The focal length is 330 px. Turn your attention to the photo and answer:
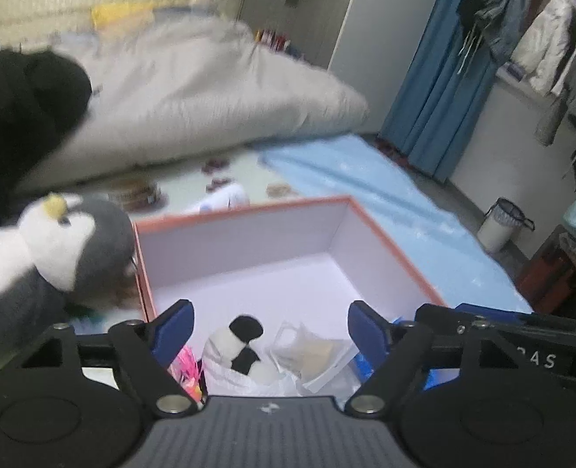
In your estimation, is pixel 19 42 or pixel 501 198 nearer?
pixel 19 42

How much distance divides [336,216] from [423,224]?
11.80 inches

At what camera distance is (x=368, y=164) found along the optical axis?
0.85 m

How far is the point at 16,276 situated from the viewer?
0.839 feet

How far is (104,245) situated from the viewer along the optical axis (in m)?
0.33

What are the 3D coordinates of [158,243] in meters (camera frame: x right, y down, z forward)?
(-0.148, 0.012, 0.357)

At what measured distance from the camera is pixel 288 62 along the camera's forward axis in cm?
101.8

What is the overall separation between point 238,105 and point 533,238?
2.06 meters

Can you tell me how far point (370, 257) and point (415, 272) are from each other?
85mm

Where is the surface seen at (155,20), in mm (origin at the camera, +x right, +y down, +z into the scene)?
(-486, -803, 969)

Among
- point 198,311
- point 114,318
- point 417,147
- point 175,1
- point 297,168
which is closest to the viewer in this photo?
point 114,318

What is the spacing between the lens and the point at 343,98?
885 millimetres

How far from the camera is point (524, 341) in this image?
127 mm

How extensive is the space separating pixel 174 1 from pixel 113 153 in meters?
1.40

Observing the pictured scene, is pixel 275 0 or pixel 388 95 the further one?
pixel 388 95

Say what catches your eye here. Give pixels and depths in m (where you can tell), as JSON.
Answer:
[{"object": "white bin", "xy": [501, 226], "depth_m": 1.695}, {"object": "rack", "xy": [558, 42]}, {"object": "open box", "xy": [387, 235]}, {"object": "black-and-white panda plush", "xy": [239, 349], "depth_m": 0.328}, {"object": "clear plastic bag", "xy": [312, 354]}, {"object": "grey-and-white penguin plush", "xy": [52, 253], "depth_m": 0.287}]

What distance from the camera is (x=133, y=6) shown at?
1.05 m

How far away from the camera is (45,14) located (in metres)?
0.98
